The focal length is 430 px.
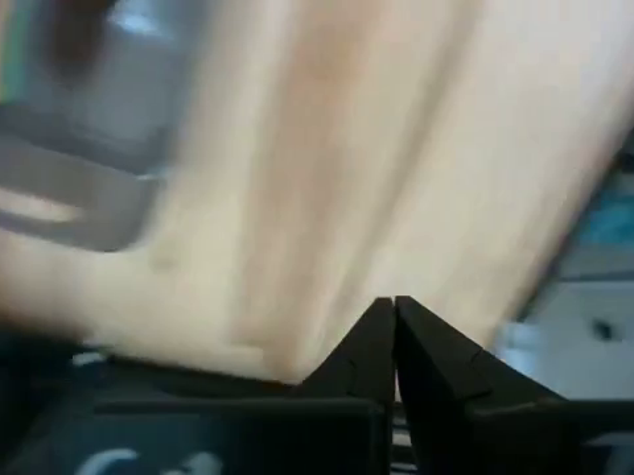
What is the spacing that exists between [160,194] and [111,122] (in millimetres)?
51

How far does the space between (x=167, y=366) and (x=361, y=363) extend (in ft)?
1.038

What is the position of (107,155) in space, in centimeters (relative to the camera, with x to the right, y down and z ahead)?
(-12.8, -5.1, 27.3)

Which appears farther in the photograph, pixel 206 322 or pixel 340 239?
pixel 206 322

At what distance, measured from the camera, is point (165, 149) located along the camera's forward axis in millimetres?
274

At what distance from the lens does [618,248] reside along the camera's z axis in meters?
0.322

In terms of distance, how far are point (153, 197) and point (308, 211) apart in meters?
0.101

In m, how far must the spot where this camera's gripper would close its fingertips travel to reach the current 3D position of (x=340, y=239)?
0.200

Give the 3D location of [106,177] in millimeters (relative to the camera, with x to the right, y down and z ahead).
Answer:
(-132, -38, 280)

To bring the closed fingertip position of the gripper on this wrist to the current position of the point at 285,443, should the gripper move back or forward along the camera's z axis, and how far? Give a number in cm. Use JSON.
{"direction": "back", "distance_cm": 7.2}

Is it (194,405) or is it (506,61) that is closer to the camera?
(194,405)

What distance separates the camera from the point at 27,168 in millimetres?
275

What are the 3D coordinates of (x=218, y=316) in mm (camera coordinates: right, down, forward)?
(-74, 60, 330)

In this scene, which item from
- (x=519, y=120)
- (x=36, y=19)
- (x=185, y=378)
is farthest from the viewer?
(x=185, y=378)

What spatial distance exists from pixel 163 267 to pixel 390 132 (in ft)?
0.598

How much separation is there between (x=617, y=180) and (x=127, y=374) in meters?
0.393

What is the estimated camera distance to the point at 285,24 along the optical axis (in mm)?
246

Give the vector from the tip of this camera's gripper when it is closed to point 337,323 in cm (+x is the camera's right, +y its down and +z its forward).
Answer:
(-0.2, 4.9, 23.1)

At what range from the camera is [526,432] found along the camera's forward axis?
0.039 meters

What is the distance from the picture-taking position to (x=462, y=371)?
65 mm

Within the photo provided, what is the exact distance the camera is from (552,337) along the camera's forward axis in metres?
0.358

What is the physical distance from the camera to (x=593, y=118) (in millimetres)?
275

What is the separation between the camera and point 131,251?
0.303 metres

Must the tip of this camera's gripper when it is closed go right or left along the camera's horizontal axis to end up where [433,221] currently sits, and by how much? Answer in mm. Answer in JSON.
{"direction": "right", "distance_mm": 66}

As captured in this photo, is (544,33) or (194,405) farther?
(544,33)

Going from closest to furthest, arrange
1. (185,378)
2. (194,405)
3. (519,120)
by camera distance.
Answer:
(194,405), (519,120), (185,378)

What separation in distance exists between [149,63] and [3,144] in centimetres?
10.2
